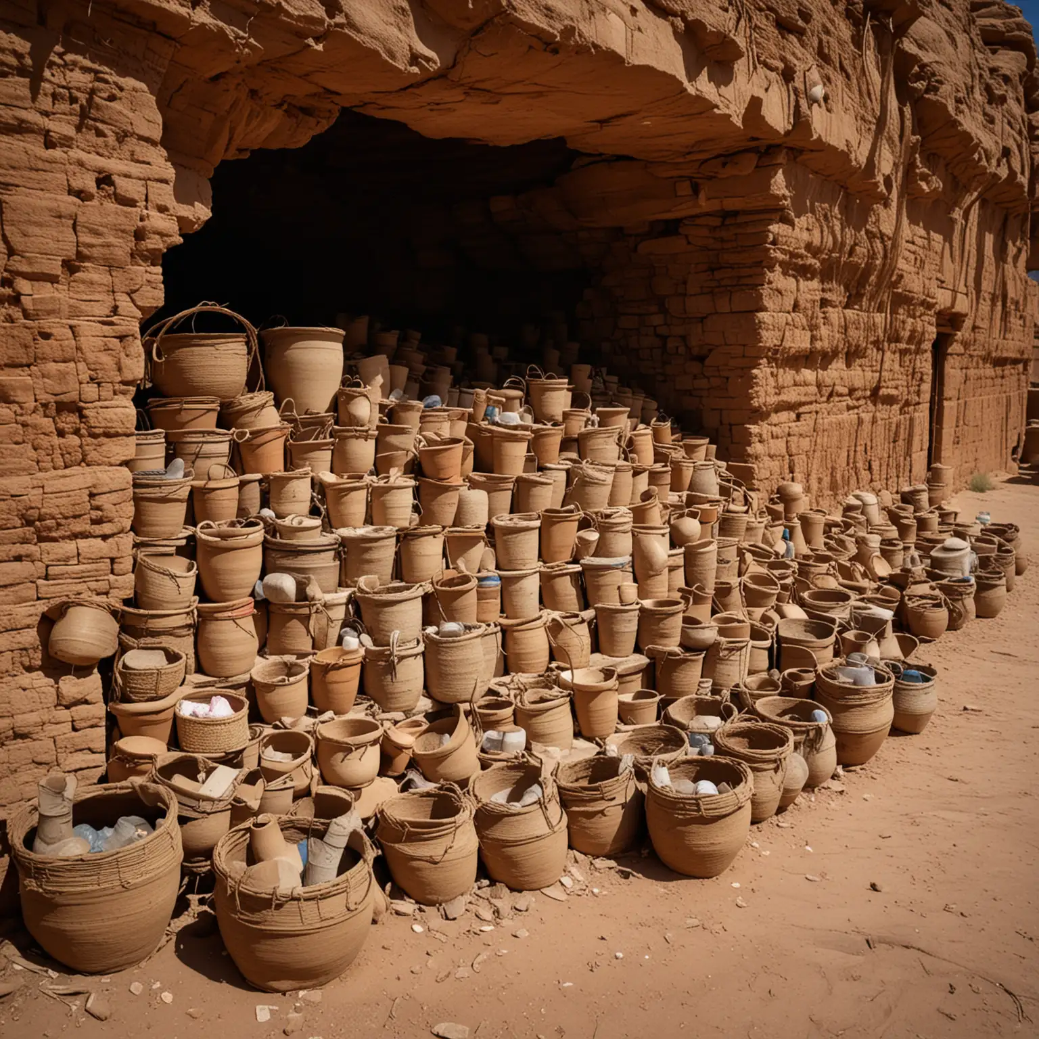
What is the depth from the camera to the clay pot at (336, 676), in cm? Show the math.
Opposite edges: (336, 646), (336, 715)
Real span across the view ≈ 38.1 cm
Apparent span = 715 - 646 = 69 px
Focal length ≈ 870 px
Distance from the camera = focal length × real span / apparent span = 870 × 38.1 / 69 = 480.4 cm
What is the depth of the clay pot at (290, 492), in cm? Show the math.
Opposite edges: (286, 471), (286, 517)
Real span across the view ≈ 28.0 cm
Apparent span = 517 - 471 = 46 px
Distance from the camera = focal length × real span / apparent span = 870 × 28.0 / 46 = 529.6 cm
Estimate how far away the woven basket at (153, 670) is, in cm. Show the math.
Opposite edges: (114, 674), (185, 674)
Real span across the view ≈ 35.3 cm
Apparent span = 185 - 114 = 71 px
Distance from the camera = focal length × real span / apparent span = 870 × 35.3 / 71 = 432.5 cm
